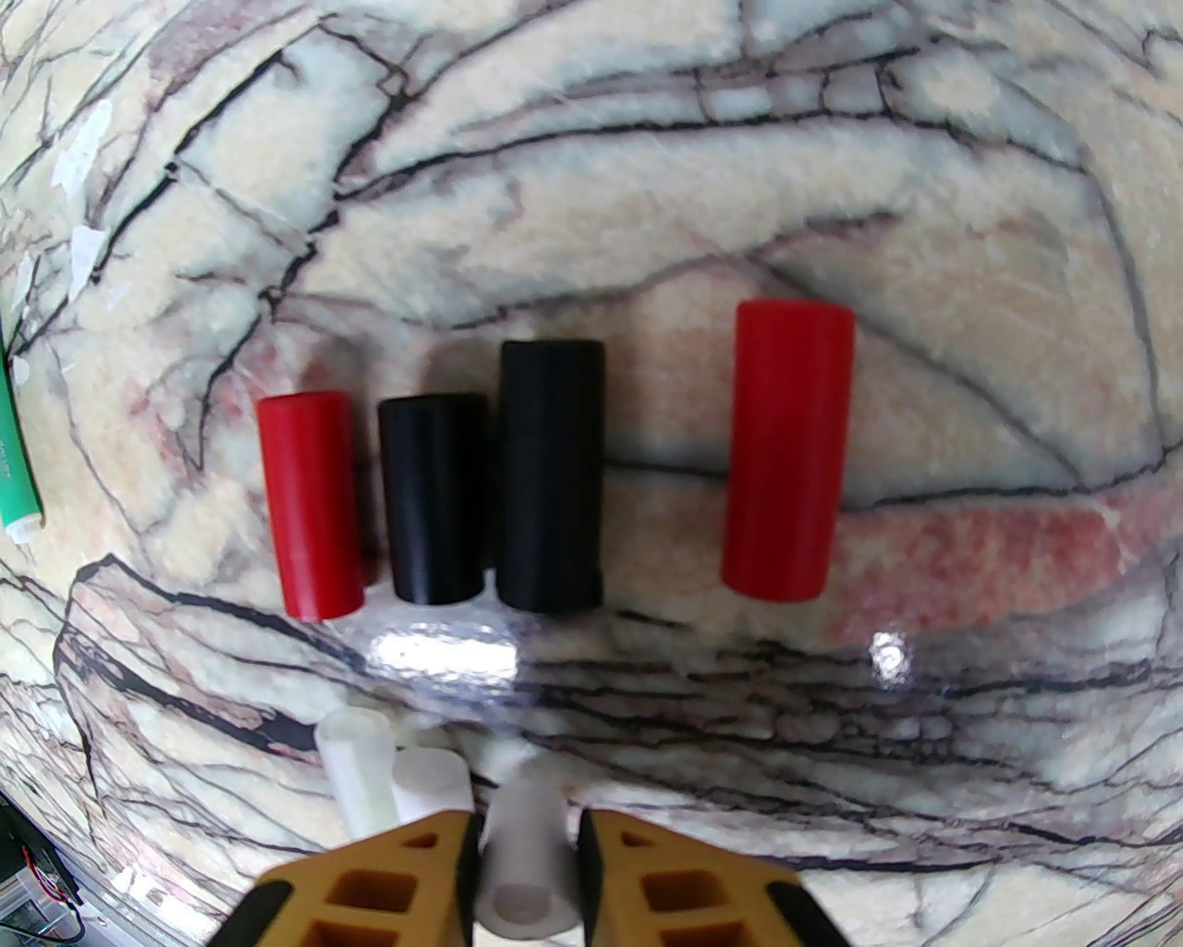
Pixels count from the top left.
Which direction should a lid resting on the red cap near (795, 347) be shifted in the image to cover the black cap near (552, 383) instead, right or left? Return JSON. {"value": "left"}
Using a depth slice that isolates whichever of the red cap near (795, 347) and the white cap near (429, 780) is nearer, would the slice contain the white cap near (429, 780)? Return JSON. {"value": "no"}
Tap the white cap near (429, 780) on its side nearest the red cap near (795, 347). Does it scoot left or right as the camera sees it? Return JSON. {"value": "left"}
A robot ignoring depth compares the image sizes of the white cap near (429, 780) and the red cap near (795, 347). Would it underestimate or overestimate the true size of the white cap near (429, 780) relative to the red cap near (795, 347)? Return JSON. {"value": "underestimate"}
